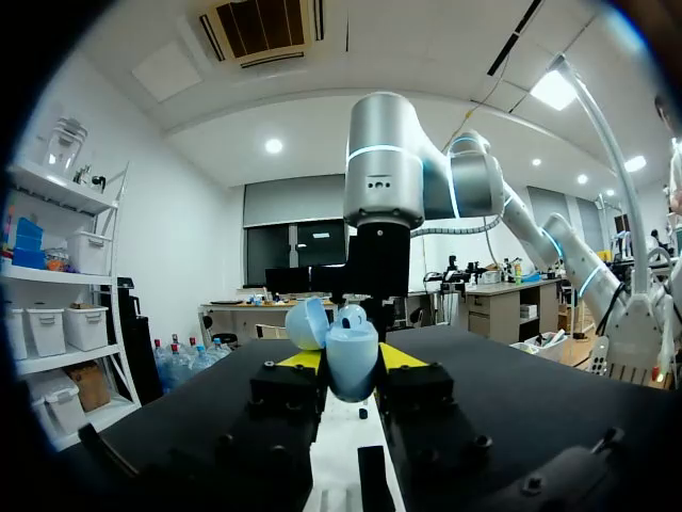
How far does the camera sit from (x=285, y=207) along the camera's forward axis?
3099 millimetres

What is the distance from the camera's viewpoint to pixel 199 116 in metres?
1.465

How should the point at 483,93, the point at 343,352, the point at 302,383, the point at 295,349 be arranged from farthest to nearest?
1. the point at 483,93
2. the point at 295,349
3. the point at 343,352
4. the point at 302,383

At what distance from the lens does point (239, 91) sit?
1.318m

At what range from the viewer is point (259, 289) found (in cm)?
294.8

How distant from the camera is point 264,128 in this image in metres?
1.856

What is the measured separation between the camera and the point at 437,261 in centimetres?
300.4

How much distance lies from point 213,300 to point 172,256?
3.033ft

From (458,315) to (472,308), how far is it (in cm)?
28.0

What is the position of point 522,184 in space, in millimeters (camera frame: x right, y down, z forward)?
(3122, -1391, 3030)

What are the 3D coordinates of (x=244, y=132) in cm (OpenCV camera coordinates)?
(-109.7, -130.9, 184.4)

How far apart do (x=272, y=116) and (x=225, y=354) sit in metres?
2.128

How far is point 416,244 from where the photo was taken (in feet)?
10.010

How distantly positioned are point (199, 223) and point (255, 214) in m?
0.923

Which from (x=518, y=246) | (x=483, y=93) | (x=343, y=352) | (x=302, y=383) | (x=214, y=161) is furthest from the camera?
(x=518, y=246)

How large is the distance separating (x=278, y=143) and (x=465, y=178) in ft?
7.963

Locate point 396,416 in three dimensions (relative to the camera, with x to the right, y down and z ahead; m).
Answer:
(0.017, 0.058, 0.067)

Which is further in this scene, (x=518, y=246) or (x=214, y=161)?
(x=518, y=246)

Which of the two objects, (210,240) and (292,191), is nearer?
(210,240)

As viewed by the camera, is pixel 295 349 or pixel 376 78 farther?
pixel 376 78

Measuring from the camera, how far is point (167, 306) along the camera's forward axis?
5.375 feet

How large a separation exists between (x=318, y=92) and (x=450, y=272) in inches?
80.71

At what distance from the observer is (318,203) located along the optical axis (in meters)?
3.110
